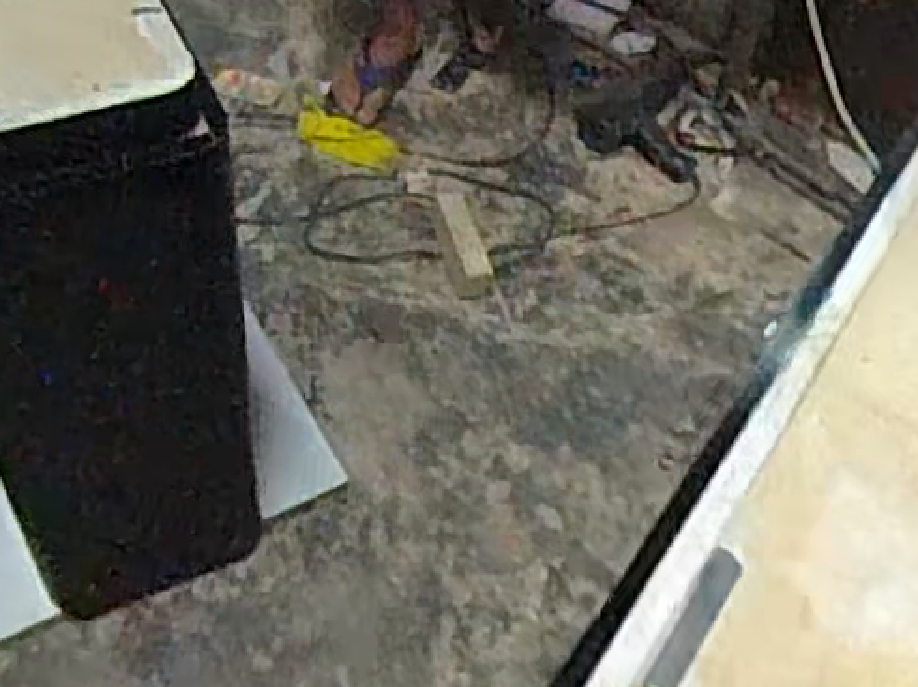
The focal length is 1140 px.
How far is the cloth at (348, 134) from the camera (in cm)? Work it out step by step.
Opposite edges: (296, 119), (396, 164)
Actual size ≈ 17.2 cm
Size in the image = √((396 − 296)² + (164 − 119)²) = 110 px
Depth = focal length × actual size ÷ size in the image = 1140 × 17.2 ÷ 110 = 178.3 cm
